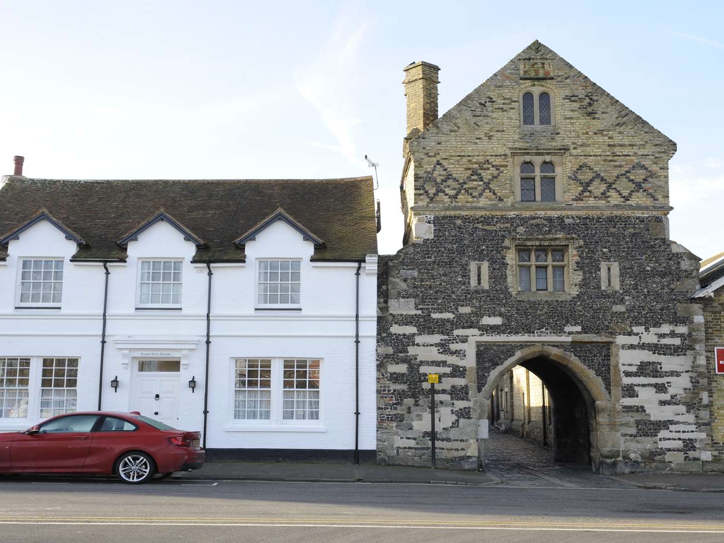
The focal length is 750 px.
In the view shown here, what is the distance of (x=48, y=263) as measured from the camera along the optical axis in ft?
67.2

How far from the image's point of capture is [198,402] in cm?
1963

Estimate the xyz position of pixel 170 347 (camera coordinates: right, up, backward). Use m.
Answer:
(-5.10, -2.03, -19.84)

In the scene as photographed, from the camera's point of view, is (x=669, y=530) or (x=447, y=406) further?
(x=447, y=406)

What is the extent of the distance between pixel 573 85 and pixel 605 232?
4.23 m

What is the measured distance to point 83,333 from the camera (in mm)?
19875

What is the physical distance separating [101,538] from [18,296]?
13.2 m

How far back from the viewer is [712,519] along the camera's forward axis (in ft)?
38.4

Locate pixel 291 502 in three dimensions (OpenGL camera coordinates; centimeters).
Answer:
(-118, -385, -1250)

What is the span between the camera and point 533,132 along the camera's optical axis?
20990 mm

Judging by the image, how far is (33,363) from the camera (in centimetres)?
1984

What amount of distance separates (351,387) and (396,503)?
7.11m

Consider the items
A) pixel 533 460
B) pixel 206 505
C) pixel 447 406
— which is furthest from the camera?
pixel 533 460

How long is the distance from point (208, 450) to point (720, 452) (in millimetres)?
13156

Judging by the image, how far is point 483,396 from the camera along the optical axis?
19664 millimetres

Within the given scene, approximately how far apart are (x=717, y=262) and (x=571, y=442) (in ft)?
25.3

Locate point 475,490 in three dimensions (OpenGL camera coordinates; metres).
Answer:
(2.28, -4.42, -15.29)

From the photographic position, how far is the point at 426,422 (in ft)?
64.0

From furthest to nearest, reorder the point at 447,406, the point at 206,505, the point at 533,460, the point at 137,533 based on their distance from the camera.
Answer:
1. the point at 533,460
2. the point at 447,406
3. the point at 206,505
4. the point at 137,533

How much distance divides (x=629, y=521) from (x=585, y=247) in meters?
10.3

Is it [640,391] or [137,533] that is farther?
[640,391]

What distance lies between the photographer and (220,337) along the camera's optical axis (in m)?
20.0
